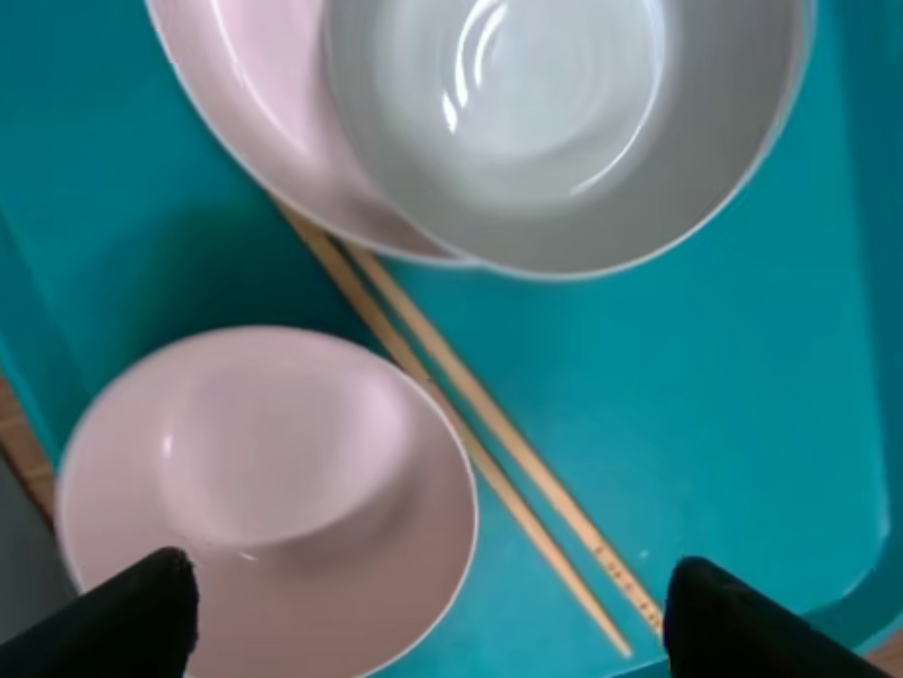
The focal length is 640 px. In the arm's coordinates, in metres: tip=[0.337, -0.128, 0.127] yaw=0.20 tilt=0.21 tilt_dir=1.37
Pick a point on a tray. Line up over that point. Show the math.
Tray: pixel (714, 381)
Going straight down, the gripper lands at: (403, 380)
Error right in the image ≈ 0.117 m
Error up in the image ≈ -0.011 m
Image right, in the arm's axes = (cos(yaw), sin(yaw)) = (cos(0.20), sin(0.20)) = (0.980, 0.199)
Image up, in the arm's axes = (-sin(yaw), cos(yaw)) = (-0.199, 0.980)
Move = error right × image right + error up × image up = 0.117 × (0.980, 0.199) + (-0.011) × (-0.199, 0.980) = (0.117, 0.013) m
Target = tip + move = (0.337, -0.128) + (0.117, 0.013) = (0.454, -0.115) m
Length of the move = √(0.117² + 0.013²) = 0.118 m
Lined up to begin with (within 0.02 m)? 0.118 ≥ 0.02, so no
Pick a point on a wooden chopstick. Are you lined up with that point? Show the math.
Wooden chopstick: pixel (310, 235)
Going straight down, the gripper lands at: (403, 380)
Error right in the image ≈ -0.028 m
Error up in the image ≈ 0.041 m
Image right, in the arm's axes = (cos(yaw), sin(yaw)) = (cos(0.20), sin(0.20)) = (0.980, 0.199)
Image up, in the arm's axes = (-sin(yaw), cos(yaw)) = (-0.199, 0.980)
Move = error right × image right + error up × image up = -0.028 × (0.980, 0.199) + 0.041 × (-0.199, 0.980) = (-0.036, 0.035) m
Target = tip + move = (0.337, -0.128) + (-0.036, 0.035) = (0.301, -0.093) m
Length of the move = √((-0.036)² + 0.035²) = 0.050 m
Lined up (within 0.02 m)? 0.050 ≥ 0.02, so no
